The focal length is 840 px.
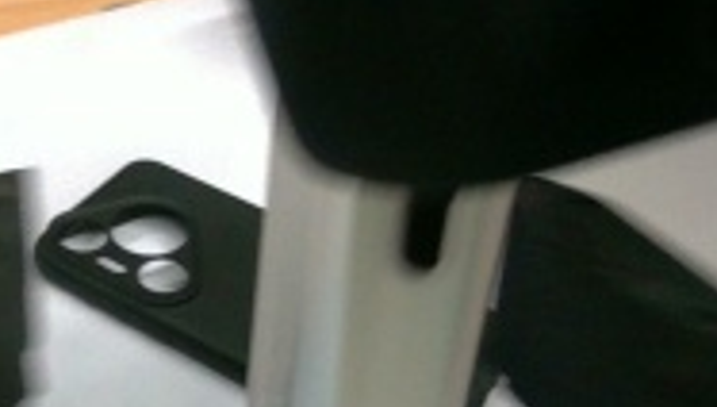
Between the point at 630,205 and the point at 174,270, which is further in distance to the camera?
the point at 630,205

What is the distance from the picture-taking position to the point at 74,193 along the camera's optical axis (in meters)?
0.328

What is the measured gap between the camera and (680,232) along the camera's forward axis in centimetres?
34.4

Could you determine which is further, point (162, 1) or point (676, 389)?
point (162, 1)

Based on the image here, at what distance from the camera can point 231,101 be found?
40.5cm

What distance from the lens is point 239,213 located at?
1.065 feet

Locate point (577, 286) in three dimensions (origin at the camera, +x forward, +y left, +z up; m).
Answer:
(0.105, -0.025, -0.010)

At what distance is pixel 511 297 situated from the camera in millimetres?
119

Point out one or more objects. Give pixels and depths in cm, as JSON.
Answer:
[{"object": "black phone case", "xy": [174, 266], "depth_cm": 29.6}]

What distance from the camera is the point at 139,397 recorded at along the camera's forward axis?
0.851ft

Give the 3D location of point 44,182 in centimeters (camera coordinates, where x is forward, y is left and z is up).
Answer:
(33.0, 13.0, 0.9)

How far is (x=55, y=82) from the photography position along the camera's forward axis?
1.277 feet

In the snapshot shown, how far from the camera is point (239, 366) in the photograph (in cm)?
27.0

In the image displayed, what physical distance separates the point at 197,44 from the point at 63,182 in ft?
0.459

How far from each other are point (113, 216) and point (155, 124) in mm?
81

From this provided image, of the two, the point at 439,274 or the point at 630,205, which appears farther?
the point at 630,205

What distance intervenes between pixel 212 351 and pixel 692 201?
0.186m

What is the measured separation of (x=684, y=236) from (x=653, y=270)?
25.8cm
